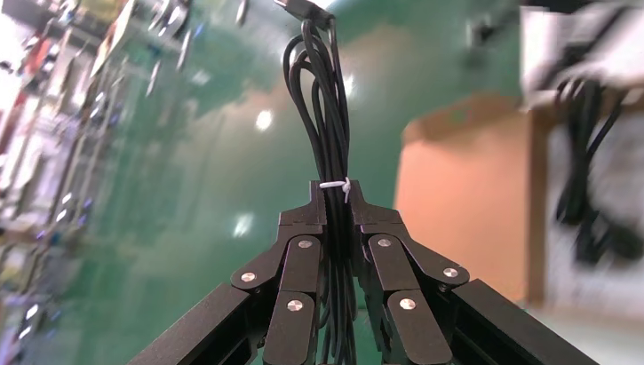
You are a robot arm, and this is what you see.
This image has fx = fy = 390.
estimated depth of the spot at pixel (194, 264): 4.1 feet
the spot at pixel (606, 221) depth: 1.4 feet
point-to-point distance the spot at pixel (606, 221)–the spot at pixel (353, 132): 1.6 feet
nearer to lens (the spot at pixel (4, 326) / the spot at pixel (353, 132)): the spot at pixel (353, 132)
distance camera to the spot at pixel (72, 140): 14.2 feet
